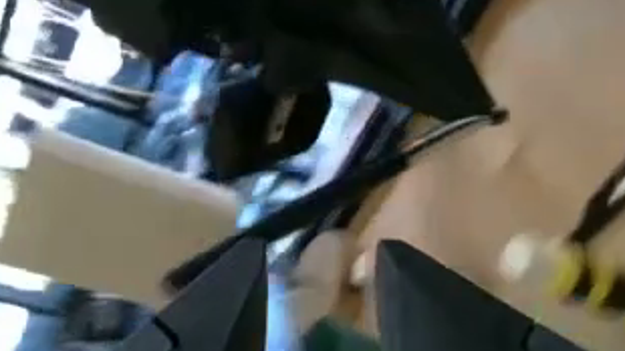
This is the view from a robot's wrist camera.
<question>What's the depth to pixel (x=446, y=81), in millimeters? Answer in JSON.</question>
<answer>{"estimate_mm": 225}</answer>
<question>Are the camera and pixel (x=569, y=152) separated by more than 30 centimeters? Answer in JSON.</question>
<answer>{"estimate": true}</answer>
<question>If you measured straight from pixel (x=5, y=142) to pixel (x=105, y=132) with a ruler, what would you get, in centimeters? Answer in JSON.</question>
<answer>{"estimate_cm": 57}</answer>
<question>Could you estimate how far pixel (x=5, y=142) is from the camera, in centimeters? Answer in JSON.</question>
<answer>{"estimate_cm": 357}</answer>
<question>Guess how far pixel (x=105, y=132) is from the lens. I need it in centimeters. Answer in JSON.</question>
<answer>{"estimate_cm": 368}</answer>
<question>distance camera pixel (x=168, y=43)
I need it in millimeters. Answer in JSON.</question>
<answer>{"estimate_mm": 225}</answer>
